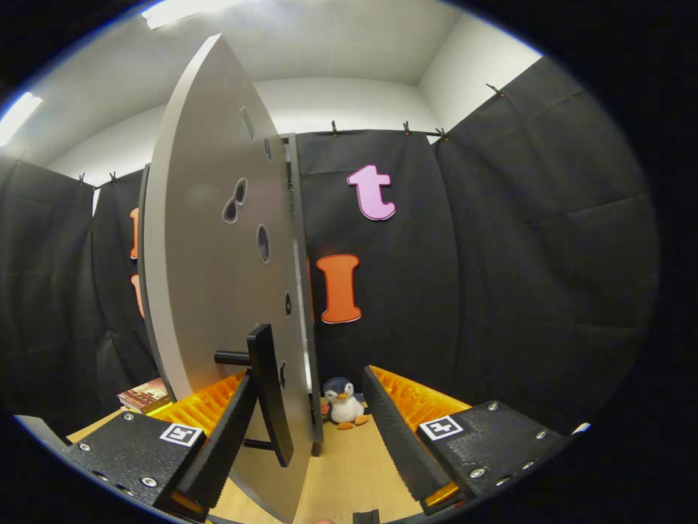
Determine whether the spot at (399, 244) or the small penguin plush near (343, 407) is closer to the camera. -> the small penguin plush near (343, 407)
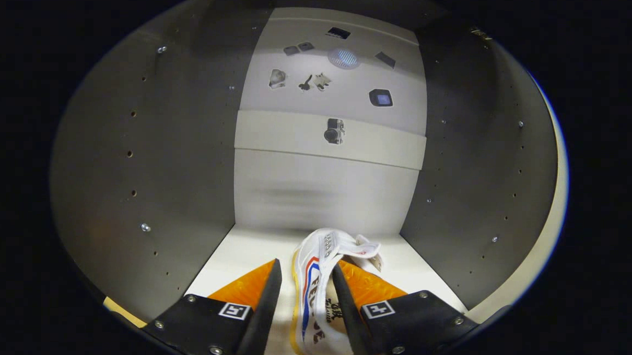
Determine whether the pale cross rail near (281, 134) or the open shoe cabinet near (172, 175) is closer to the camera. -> the open shoe cabinet
